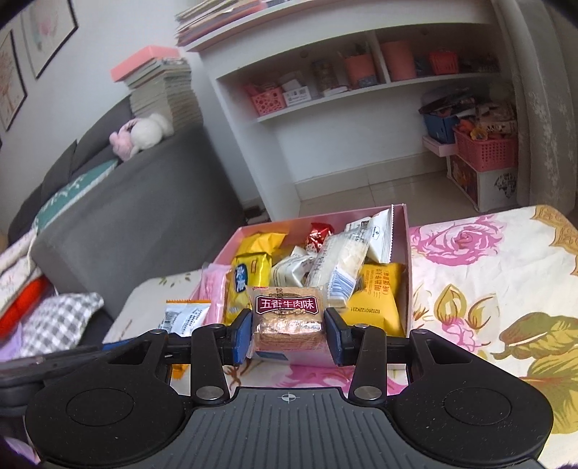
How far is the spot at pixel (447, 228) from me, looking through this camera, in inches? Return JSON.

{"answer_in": 12.3}

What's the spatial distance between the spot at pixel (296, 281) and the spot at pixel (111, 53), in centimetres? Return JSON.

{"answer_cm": 140.3}

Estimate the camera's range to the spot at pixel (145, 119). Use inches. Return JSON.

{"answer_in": 27.9}

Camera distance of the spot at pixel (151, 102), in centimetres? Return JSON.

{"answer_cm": 76.0}

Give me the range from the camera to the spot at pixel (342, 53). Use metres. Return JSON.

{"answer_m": 0.782}

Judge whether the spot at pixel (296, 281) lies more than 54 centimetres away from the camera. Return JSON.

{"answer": false}

